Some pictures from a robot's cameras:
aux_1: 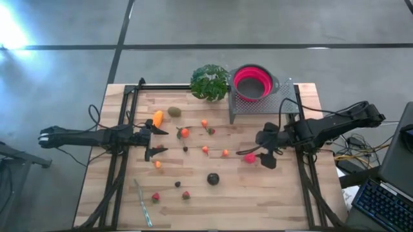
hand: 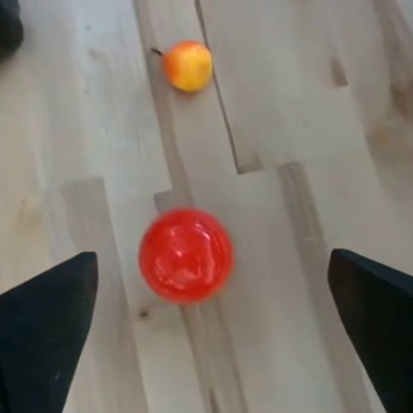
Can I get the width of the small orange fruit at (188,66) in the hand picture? about 3.2 centimeters
